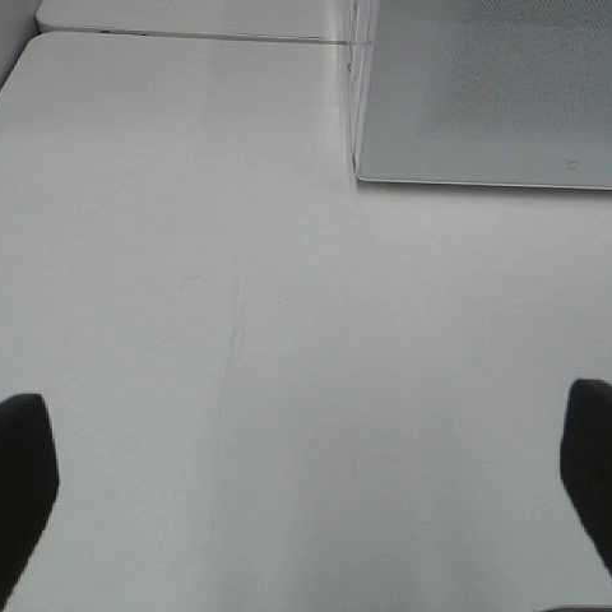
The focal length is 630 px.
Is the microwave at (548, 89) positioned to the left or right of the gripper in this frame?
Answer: Right!
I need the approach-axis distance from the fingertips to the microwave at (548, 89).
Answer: About 14.4 in along the axis.
